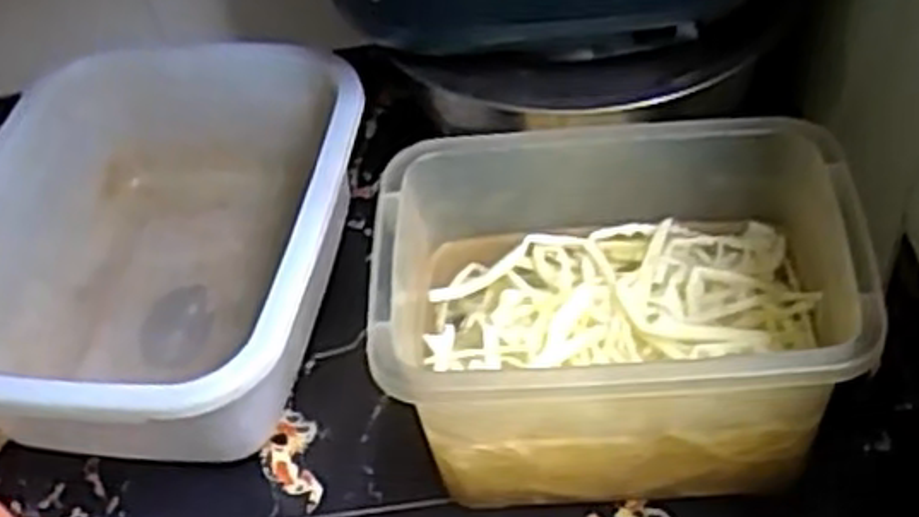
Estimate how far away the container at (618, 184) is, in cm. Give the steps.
Endpoints: (368, 315), (887, 315)
Real size ≈ 29.1 cm
Apparent size = 887 − 368 = 519 px
Focal length ≈ 1110 px
Depth = focal length × real size / apparent size = 1110 × 29.1 / 519 = 62.2 cm
